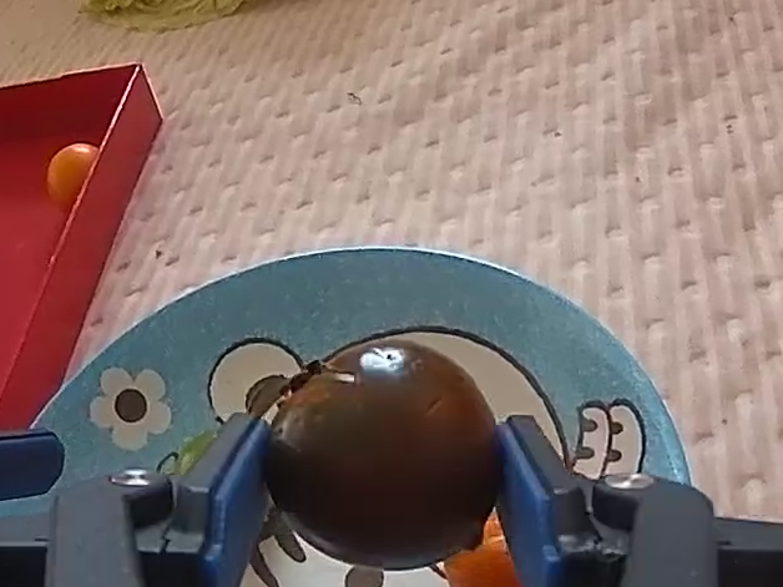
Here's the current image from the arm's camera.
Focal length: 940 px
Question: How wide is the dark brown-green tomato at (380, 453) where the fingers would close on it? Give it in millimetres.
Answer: around 33 millimetres

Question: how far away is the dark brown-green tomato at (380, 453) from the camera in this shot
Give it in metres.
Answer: around 0.126 metres

